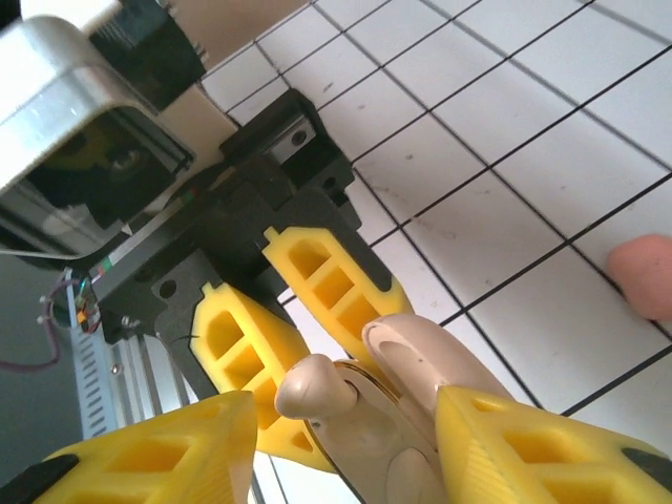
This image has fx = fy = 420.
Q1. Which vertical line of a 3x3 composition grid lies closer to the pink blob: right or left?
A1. Right

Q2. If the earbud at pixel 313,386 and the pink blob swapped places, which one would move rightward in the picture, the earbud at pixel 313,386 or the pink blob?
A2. The earbud

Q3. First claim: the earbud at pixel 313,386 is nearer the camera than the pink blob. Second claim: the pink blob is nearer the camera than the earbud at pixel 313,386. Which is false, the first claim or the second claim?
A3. The second claim

